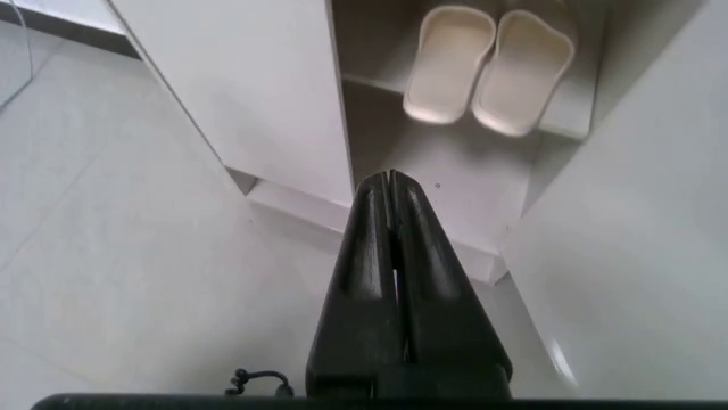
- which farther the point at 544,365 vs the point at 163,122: the point at 163,122
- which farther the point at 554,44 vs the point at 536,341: the point at 536,341
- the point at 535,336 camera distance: 65.1 cm
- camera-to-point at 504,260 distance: 66.5 cm
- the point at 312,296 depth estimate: 73.0 cm
